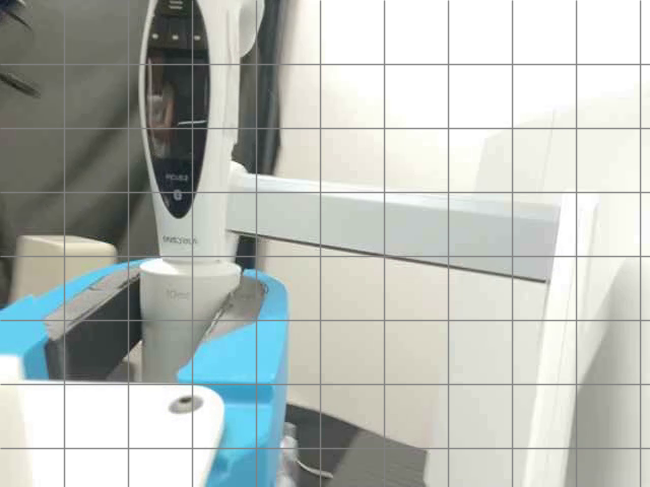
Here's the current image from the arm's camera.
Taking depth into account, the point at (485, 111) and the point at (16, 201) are 1062 mm apart.
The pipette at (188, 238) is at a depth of 118 mm.
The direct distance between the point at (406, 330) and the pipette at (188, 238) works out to 1069 mm.
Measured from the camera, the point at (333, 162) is 1228 mm away.
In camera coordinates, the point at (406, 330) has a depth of 1136 mm.
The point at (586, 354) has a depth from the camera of 318 mm.
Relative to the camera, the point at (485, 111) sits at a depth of 1045 mm.
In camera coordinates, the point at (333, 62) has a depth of 1234 mm.
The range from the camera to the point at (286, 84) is 1301 mm.
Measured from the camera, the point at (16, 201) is 959 mm away.
